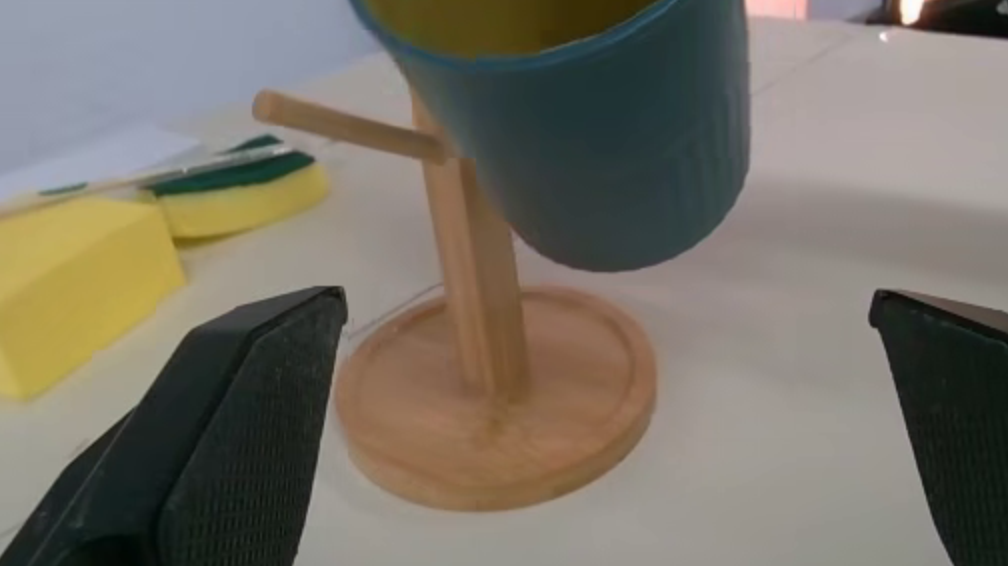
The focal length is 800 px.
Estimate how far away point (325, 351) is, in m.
0.094
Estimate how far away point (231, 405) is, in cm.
6.9
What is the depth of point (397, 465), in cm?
27.7
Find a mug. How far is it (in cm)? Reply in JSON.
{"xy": [627, 25], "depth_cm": 13.0}
